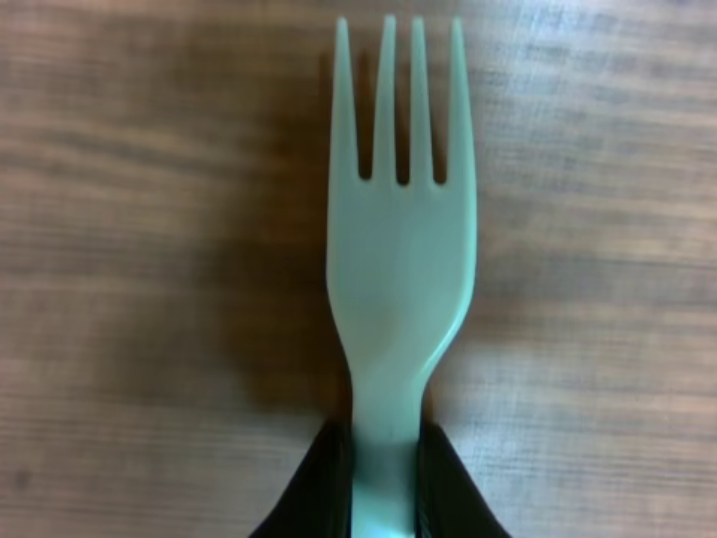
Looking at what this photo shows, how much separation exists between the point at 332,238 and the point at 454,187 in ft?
0.07

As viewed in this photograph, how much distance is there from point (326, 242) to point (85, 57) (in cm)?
4.9

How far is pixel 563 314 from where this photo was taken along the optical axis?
3.44 inches

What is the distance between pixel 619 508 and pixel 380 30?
0.11 m

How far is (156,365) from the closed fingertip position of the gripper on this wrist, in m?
0.05

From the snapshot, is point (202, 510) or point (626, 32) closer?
point (626, 32)

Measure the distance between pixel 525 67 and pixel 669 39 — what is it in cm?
2.3

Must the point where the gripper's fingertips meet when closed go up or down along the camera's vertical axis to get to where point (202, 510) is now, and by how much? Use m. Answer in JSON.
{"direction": "down", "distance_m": 0.019}

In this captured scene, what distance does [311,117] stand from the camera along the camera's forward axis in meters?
0.08

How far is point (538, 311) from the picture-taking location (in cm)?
8.8

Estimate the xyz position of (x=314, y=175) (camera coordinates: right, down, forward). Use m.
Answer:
(-0.007, -0.016, 0.084)

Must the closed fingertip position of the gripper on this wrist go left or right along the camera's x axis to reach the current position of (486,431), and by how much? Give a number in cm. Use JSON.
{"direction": "right", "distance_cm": 2.0}

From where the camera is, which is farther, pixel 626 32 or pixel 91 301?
pixel 91 301

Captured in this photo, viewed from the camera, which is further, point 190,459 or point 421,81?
point 190,459

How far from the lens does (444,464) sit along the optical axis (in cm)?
7.3

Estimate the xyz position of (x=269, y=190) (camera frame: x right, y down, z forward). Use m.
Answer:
(-0.015, -0.014, 0.085)

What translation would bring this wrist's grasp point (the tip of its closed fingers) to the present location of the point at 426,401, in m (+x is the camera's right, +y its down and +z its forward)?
(0.008, -0.008, 0.000)

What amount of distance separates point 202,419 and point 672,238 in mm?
96

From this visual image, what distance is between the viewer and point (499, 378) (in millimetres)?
92

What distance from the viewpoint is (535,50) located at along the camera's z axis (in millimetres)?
75

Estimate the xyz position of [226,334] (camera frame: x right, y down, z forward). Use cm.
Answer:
(-2.5, 1.2, 9.4)

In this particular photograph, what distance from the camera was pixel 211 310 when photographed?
9.3 cm

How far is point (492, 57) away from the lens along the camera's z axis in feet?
0.25

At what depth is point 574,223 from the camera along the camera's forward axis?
0.270 ft
